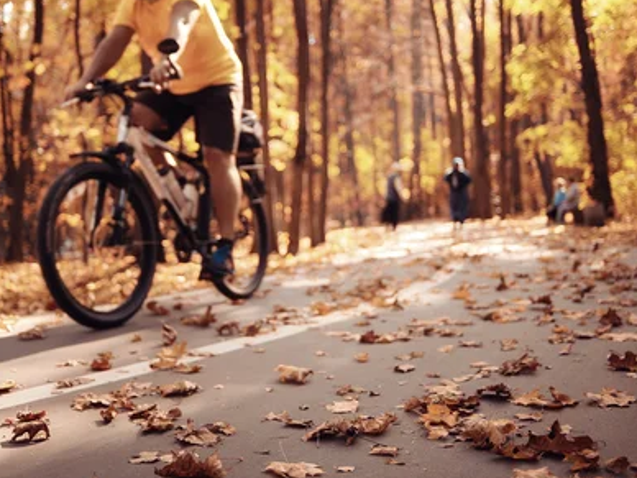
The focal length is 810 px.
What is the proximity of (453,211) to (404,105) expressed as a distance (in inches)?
1148

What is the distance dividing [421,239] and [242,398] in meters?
15.6

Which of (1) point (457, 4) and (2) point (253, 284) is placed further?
(1) point (457, 4)

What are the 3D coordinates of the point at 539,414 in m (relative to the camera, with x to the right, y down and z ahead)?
(0.78, 0.62, 2.90)

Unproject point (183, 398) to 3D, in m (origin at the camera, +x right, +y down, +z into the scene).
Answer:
(-0.55, 0.65, 3.30)

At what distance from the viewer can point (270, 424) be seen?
115 inches

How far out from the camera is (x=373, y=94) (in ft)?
129

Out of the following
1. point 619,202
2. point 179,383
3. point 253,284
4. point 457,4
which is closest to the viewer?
point 179,383

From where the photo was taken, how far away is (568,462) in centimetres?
238

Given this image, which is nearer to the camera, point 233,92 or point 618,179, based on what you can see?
point 233,92

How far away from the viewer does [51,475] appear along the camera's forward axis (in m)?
2.39

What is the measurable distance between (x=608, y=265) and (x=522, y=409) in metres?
5.77

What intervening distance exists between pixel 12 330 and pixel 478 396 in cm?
300

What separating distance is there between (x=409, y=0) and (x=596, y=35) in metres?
20.5

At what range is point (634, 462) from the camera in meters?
2.35

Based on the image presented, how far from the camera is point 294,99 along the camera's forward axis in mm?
22752

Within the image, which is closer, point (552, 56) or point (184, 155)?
point (184, 155)

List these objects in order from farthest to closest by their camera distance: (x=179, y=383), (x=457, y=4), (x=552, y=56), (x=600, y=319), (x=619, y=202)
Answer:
(x=457, y=4) > (x=619, y=202) > (x=552, y=56) > (x=600, y=319) > (x=179, y=383)

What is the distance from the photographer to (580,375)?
347 cm

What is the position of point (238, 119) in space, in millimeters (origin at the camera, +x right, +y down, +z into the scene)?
(-581, -874, 5873)

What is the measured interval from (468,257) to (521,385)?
733 cm

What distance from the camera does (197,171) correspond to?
6025 millimetres

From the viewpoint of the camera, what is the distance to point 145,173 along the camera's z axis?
17.7 ft
